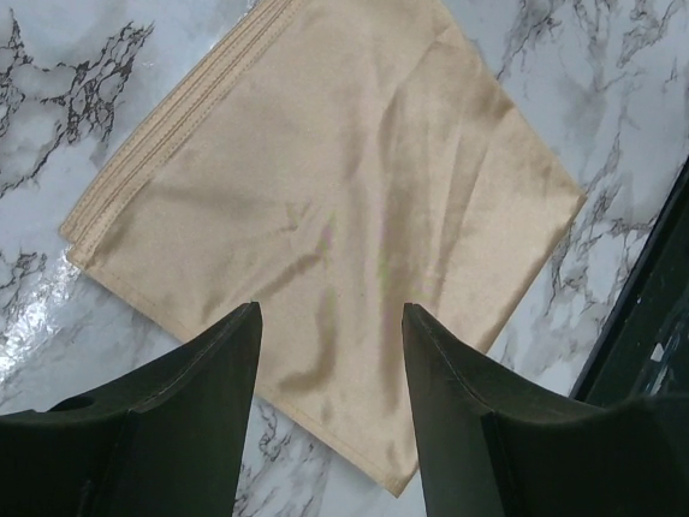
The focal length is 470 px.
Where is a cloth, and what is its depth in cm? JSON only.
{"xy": [340, 170], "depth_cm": 27.6}
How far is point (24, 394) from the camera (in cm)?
21.8
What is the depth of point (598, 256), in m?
0.370
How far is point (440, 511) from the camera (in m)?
0.089
